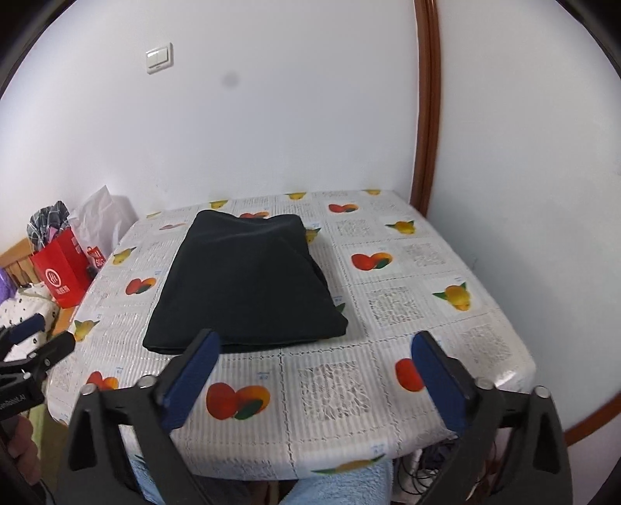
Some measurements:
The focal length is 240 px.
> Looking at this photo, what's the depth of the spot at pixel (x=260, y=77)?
roughly 50.2 cm
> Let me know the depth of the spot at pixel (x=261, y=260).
roughly 34.5 cm
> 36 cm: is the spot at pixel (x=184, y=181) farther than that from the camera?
yes
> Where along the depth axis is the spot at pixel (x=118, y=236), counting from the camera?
roughly 61.6 cm
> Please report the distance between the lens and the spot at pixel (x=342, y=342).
roughly 31.7 cm
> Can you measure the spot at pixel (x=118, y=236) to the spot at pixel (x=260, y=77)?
roughly 67.7 cm
